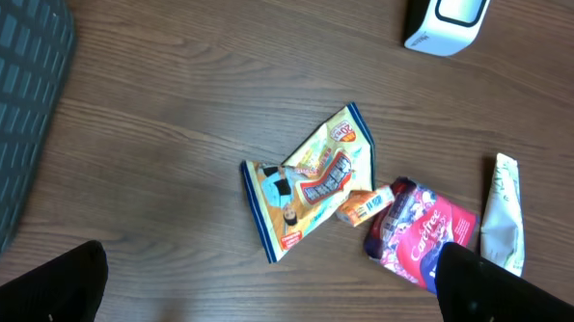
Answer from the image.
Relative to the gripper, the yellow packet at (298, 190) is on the right.
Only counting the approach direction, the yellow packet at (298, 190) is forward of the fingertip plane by 282 millimetres.
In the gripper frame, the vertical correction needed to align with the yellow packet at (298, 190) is 161 millimetres down.
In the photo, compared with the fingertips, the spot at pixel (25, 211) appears higher.
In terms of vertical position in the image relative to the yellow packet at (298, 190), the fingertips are further down.
